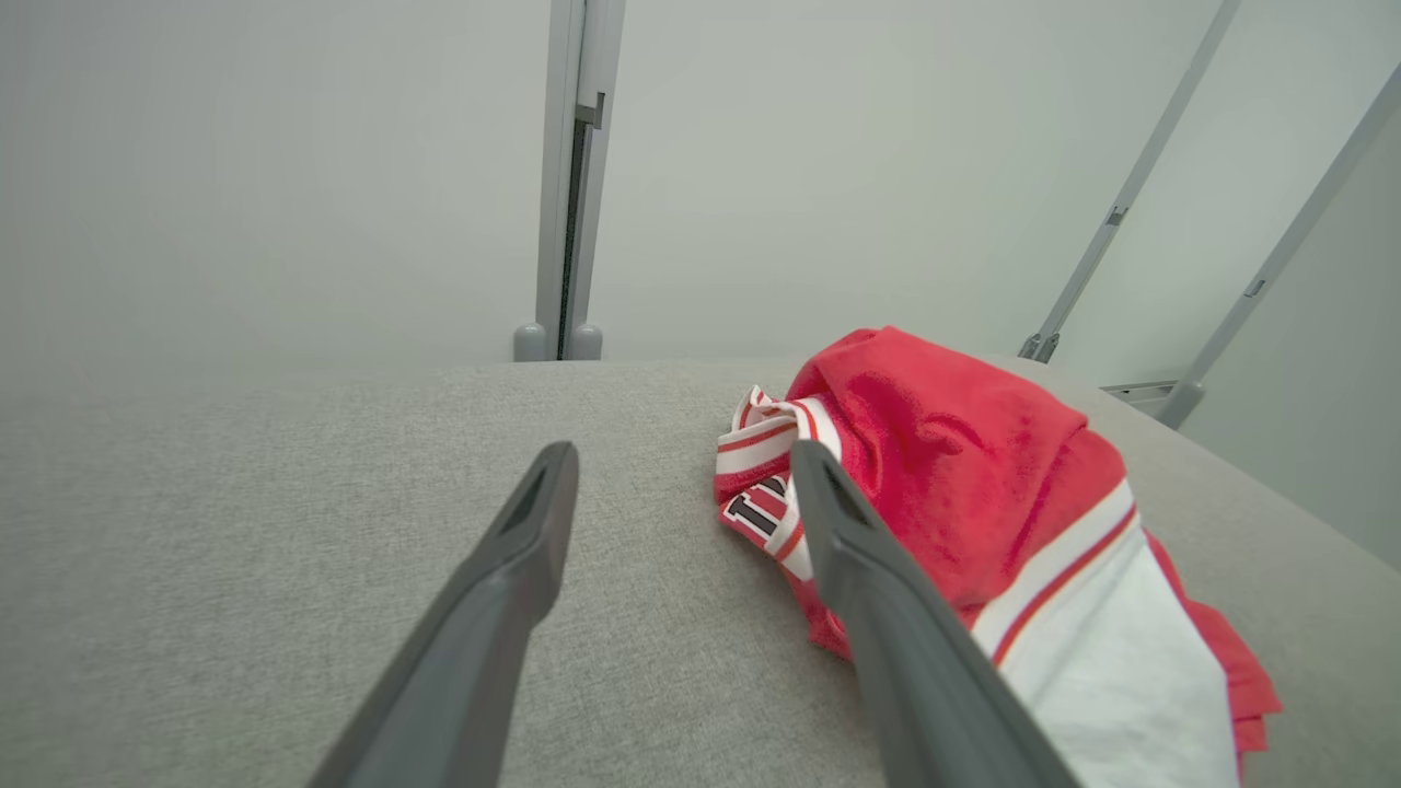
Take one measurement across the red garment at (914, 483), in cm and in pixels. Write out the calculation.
Real span ≈ 12.5 cm
Opposite edges: (813, 358), (1030, 626)
Span in pixels = √((1030 − 813)² + (626 − 358)²) = 345 px
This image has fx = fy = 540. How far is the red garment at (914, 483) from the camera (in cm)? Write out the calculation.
Distance from the camera = focal length × real span ÷ span in pixels = 540 × 12.5 ÷ 345 = 19.6 cm
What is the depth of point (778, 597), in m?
0.22
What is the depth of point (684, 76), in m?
0.58
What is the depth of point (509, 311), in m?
0.66
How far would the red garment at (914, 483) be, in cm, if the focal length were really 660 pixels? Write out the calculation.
Distance from the camera = focal length × real span ÷ span in pixels = 660 × 12.5 ÷ 345 = 23.9 cm
